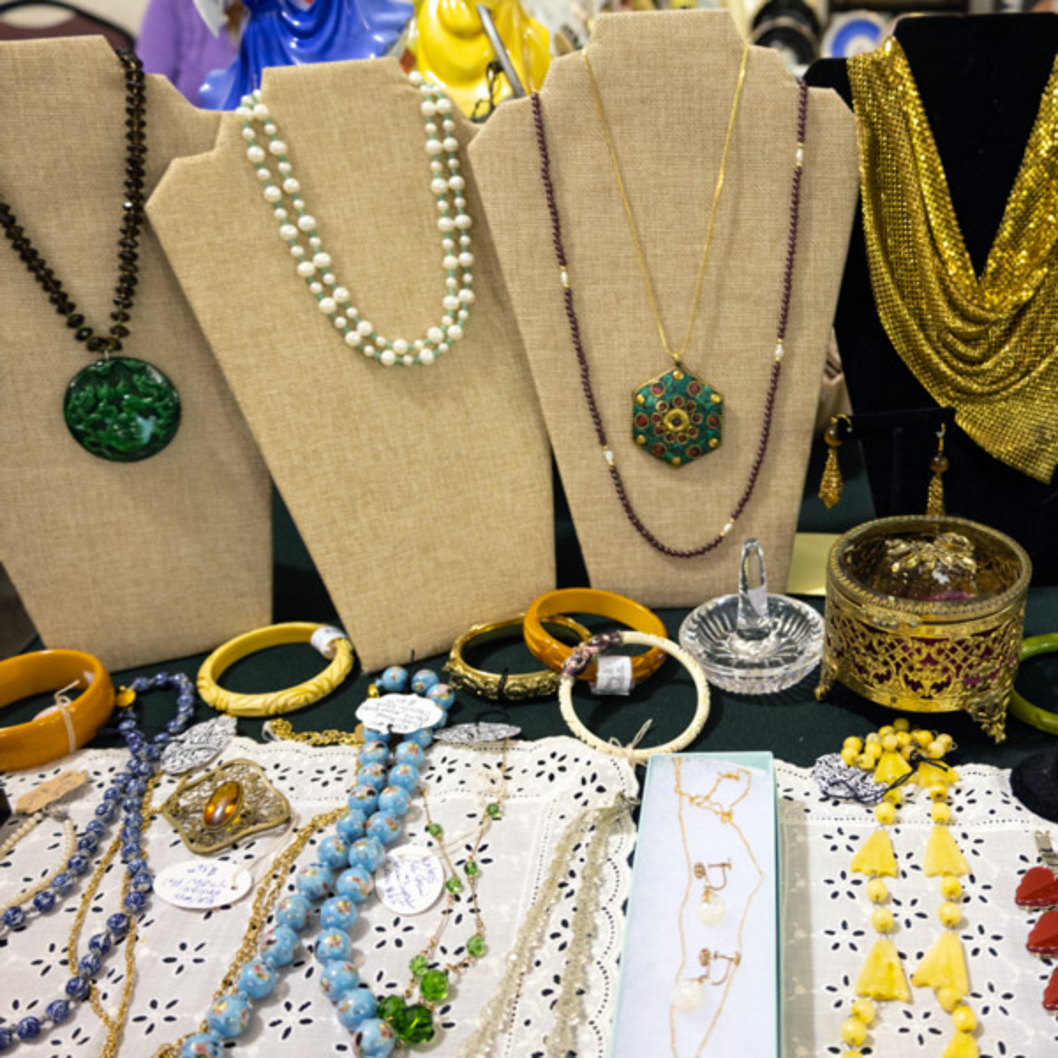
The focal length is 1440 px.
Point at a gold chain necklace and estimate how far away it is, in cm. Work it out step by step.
Position in the image: (672, 394)
Edges: (584, 52), (679, 464)
Size in pixels = sqrt((679 - 584)^2 + (464 - 52)^2) = 423 px
Actual size ≈ 23.9 cm
Depth = focal length * actual size / size in pixels = 1440 * 23.9 / 423 = 81.4 cm
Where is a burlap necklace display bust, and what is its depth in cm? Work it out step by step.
Position in the image: (344, 415)
Edges: (270, 71), (461, 632)
Size in pixels = sqrt((461 - 270)^2 + (632 - 71)^2) = 593 px
Actual size ≈ 32.9 cm
Depth = focal length * actual size / size in pixels = 1440 * 32.9 / 593 = 79.9 cm
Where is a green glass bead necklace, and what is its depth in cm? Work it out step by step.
Position in the image: (469, 953)
Edges: (409, 1044), (505, 741)
Size in pixels = sqrt((505 - 409)^2 + (1044 - 741)^2) = 318 px
Actual size ≈ 14.2 cm
Depth = focal length * actual size / size in pixels = 1440 * 14.2 / 318 = 64.3 cm
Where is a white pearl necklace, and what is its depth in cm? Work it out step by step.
Position in the image: (323, 261)
Edges: (260, 92), (457, 339)
Size in pixels = sqrt((457 - 260)^2 + (339 - 92)^2) = 316 px
Actual size ≈ 17.2 cm
Depth = focal length * actual size / size in pixels = 1440 * 17.2 / 316 = 78.4 cm
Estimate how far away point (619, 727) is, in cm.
77.6
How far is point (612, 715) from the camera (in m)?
0.787
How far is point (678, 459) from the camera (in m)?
0.823
